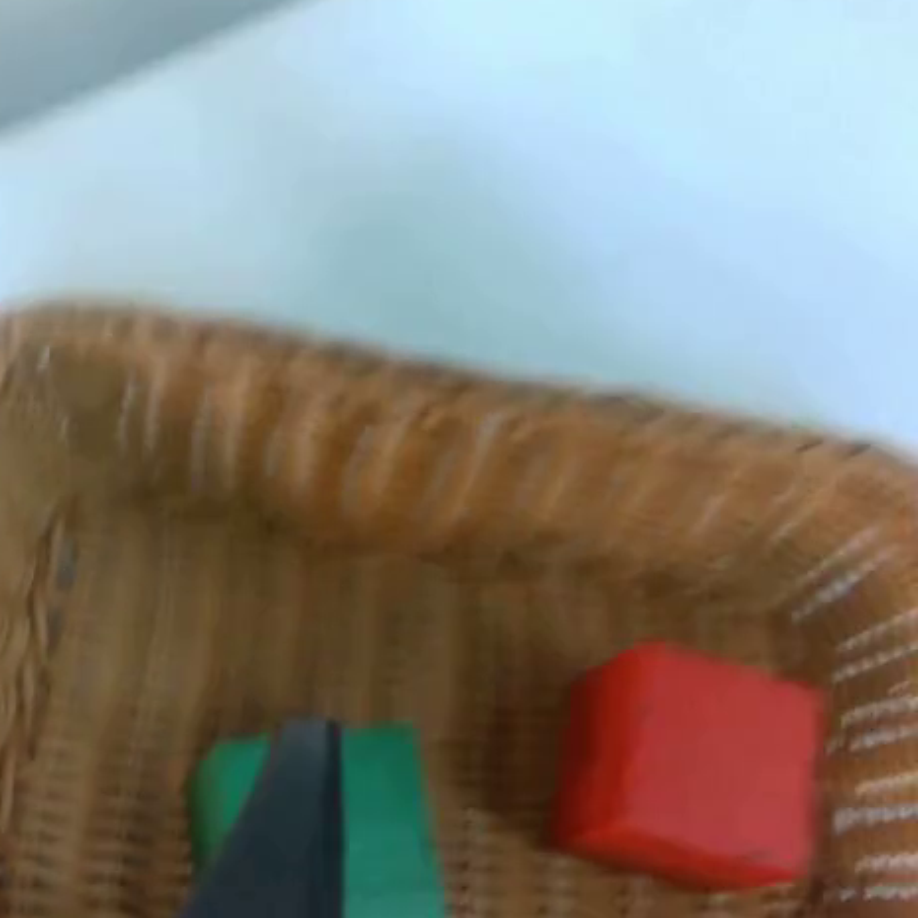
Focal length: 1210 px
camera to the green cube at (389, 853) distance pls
About 278 millimetres.
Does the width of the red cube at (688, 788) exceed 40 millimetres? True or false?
True.
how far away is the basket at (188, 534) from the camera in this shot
About 351 millimetres.
